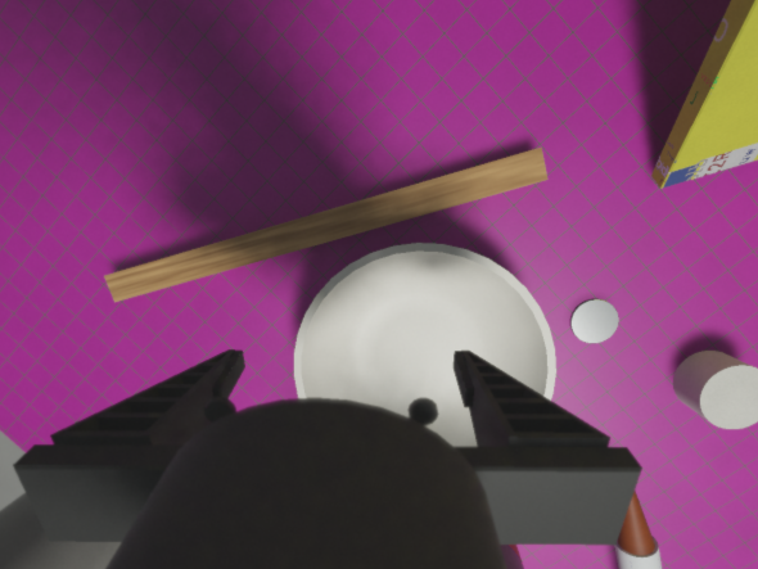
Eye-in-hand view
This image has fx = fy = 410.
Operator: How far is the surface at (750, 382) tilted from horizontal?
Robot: 0°
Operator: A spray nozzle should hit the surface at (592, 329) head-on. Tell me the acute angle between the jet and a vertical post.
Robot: 0°
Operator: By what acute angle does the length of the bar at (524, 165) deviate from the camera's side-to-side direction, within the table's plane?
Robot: 16°
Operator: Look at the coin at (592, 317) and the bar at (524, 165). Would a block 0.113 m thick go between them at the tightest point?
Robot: nope
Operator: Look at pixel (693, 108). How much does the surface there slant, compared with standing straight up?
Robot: 0°
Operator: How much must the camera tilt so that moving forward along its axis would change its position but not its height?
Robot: 79°
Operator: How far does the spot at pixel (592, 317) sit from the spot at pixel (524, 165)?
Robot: 0.070 m
